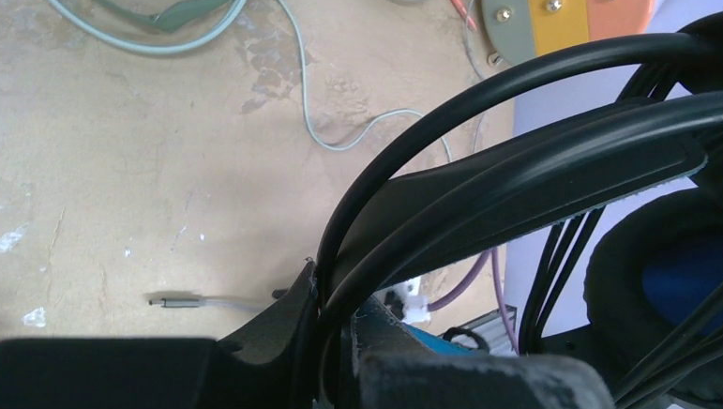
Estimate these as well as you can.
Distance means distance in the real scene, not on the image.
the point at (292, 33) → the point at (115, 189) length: 257mm.
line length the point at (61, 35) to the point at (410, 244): 384mm.
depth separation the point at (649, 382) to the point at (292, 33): 304mm.
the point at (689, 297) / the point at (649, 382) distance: 39mm.
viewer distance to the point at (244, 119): 442mm.
